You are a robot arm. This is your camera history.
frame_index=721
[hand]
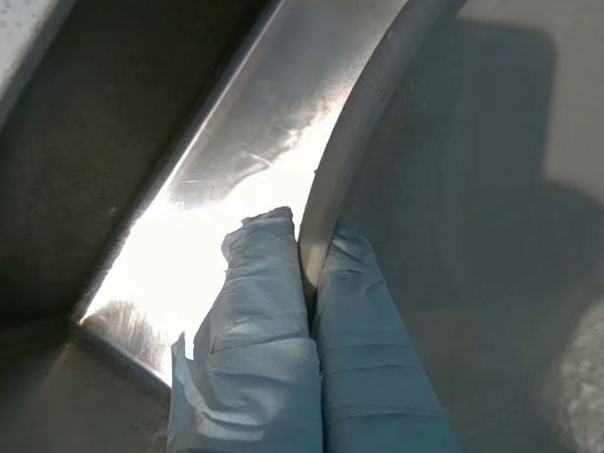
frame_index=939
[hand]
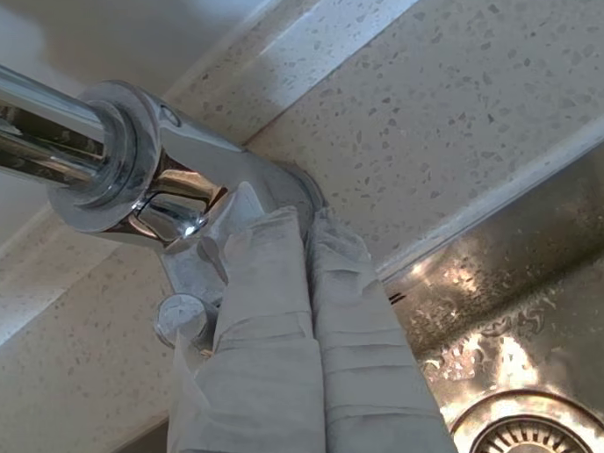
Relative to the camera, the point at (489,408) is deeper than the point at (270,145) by 5.4 inches.
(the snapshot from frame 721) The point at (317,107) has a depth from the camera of 17.7 inches.
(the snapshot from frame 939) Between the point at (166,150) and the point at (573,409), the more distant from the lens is the point at (573,409).
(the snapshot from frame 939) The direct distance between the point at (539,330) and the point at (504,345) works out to 1.0 inches.
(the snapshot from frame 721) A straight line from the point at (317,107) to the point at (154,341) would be 9.0 inches long.
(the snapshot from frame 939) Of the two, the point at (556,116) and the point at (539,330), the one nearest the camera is the point at (556,116).
